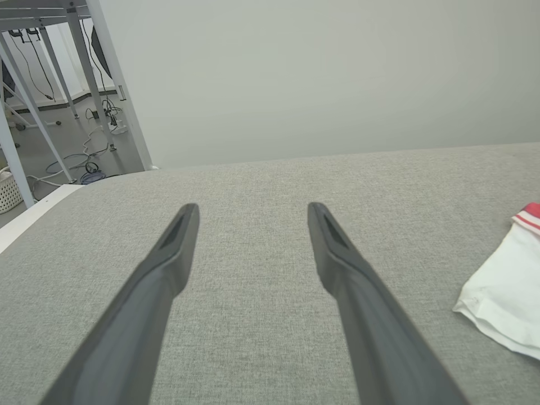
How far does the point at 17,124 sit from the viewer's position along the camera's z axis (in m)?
1.977

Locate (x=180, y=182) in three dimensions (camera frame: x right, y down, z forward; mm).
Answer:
(-132, -30, 392)

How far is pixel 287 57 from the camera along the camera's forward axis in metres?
0.556

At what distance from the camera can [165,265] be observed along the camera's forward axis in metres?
0.073

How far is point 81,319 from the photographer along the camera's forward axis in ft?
0.705

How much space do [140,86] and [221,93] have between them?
0.189m

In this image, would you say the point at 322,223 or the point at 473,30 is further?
the point at 473,30

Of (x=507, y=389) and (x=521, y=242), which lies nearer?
(x=507, y=389)

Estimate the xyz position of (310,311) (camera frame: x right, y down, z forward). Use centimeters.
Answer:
(3.0, 8.1, 21.0)

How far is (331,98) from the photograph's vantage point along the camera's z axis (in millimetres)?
607

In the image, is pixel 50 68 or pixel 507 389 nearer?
pixel 507 389

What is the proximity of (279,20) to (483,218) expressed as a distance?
0.475 meters

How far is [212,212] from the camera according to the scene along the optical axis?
12.41 inches

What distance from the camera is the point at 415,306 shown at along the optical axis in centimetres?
20.9

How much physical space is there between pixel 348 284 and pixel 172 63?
627mm

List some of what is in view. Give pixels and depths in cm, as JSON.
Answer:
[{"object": "white sleeve", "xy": [529, 298], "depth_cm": 20.5}]

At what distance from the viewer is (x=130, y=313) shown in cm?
6.0

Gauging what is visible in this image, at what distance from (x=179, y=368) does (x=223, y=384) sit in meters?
0.033
